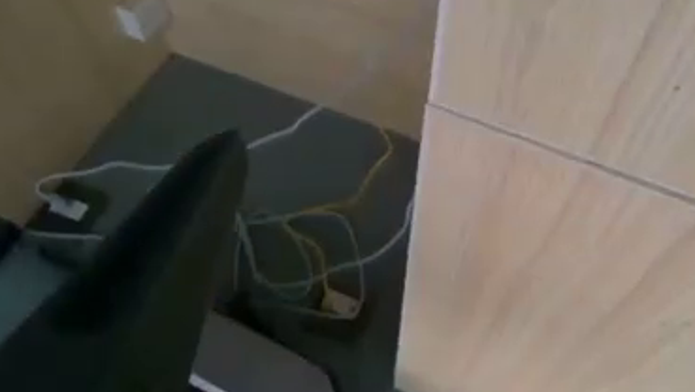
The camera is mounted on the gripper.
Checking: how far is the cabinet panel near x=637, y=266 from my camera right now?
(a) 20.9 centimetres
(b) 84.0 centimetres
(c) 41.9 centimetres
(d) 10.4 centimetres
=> c
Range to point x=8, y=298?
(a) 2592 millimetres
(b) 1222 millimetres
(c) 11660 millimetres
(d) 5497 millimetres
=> b
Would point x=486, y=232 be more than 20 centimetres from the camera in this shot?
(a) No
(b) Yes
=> b
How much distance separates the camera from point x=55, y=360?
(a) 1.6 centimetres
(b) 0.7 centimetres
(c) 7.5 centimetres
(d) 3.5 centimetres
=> c
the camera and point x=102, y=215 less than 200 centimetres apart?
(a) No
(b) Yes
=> b
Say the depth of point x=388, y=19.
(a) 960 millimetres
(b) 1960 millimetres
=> a
